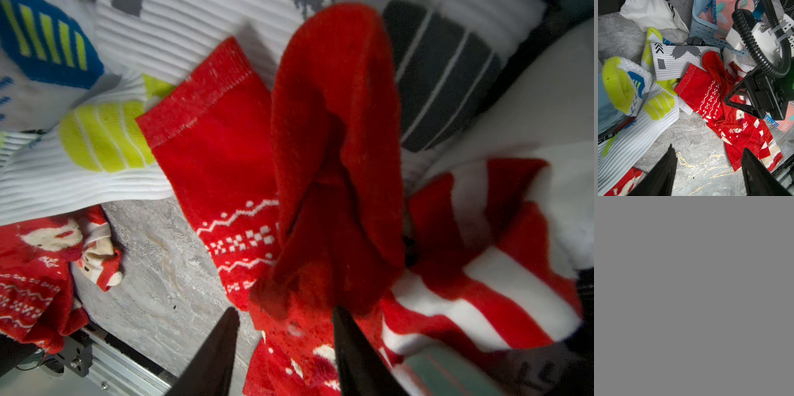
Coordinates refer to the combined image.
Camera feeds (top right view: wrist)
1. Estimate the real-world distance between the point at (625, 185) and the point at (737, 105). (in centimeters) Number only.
22.6
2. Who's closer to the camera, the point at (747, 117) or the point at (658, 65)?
point at (658, 65)
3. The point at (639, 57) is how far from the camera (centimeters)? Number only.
27.5
